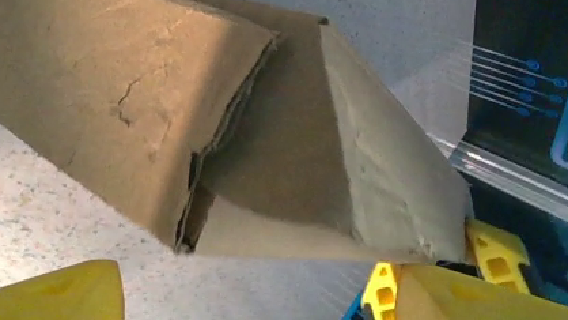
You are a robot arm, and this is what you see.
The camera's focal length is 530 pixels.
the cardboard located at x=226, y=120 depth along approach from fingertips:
0.03 m
